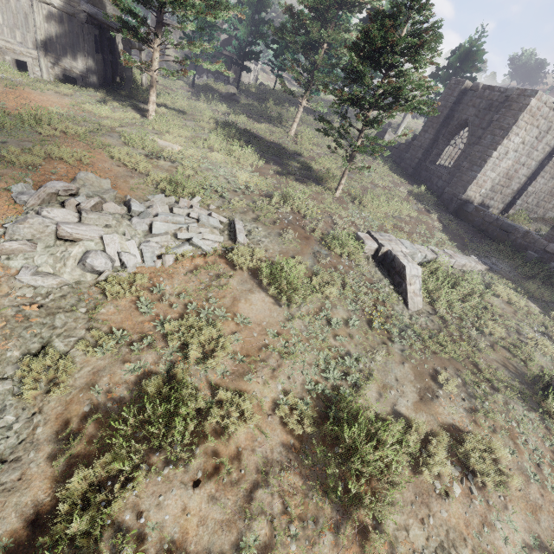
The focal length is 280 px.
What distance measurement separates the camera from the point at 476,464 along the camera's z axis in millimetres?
5418

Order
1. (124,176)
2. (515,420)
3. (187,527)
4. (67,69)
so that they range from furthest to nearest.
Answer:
(67,69), (124,176), (515,420), (187,527)

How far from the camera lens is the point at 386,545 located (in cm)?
431

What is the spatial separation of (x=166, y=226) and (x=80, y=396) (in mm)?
4739

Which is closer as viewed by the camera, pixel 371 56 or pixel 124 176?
pixel 124 176

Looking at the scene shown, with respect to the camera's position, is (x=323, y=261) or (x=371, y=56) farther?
(x=371, y=56)

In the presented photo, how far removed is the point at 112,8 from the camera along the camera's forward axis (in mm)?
19297

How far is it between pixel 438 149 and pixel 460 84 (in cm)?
382

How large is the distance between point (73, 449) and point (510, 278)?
16.1 metres

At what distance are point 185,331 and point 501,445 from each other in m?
7.07

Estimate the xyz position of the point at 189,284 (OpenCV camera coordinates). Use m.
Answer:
(-2.21, 0.19, 6.98)

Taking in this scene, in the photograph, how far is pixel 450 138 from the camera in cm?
1880

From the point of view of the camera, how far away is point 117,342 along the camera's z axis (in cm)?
548

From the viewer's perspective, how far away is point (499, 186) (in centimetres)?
1802

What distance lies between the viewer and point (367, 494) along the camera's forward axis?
4832 mm

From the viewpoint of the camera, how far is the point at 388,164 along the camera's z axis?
19.9 metres

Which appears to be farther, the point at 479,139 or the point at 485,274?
the point at 479,139

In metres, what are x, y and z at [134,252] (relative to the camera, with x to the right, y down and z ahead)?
(-3.63, -0.63, 7.07)

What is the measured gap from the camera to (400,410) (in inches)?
246

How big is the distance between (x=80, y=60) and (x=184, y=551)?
75.9ft

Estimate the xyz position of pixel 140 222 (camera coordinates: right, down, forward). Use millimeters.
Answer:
(-3768, -1519, 7656)

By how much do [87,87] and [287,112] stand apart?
1831 centimetres

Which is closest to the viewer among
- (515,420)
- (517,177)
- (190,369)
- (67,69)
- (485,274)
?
(190,369)
